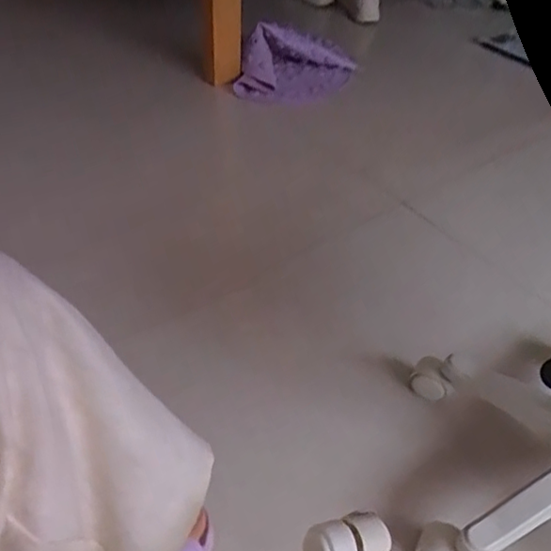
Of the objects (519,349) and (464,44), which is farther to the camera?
(464,44)

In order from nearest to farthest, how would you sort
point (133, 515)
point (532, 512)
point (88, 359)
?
point (88, 359)
point (133, 515)
point (532, 512)

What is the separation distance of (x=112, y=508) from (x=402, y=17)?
167.9 cm

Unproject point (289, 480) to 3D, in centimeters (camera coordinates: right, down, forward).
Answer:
(1.7, 25.1, 70.5)

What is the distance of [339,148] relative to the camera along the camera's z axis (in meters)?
1.459

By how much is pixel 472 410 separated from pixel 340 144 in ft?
2.780

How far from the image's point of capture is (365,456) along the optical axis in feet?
2.421

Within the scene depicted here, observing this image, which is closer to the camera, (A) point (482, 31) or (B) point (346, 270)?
(B) point (346, 270)

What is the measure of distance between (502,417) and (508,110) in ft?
4.239

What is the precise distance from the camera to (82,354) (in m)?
0.347

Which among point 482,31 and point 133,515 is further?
point 482,31

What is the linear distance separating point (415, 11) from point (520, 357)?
126.8 centimetres

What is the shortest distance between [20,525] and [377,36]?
170.7cm

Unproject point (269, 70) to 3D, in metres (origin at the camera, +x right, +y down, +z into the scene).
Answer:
(-0.016, -0.523, 1.476)

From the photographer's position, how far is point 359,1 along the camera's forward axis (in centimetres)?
169.2

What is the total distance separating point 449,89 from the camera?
177.7cm

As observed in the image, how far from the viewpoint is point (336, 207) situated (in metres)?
1.395

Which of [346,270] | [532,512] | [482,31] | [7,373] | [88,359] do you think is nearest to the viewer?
[7,373]

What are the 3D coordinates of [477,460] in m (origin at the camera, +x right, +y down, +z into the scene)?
(0.259, 0.238, 0.742)

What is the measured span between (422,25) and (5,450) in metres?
1.748

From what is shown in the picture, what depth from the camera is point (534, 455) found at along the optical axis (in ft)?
2.395

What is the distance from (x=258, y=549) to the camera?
2.203 feet

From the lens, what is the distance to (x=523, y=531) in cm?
60.1
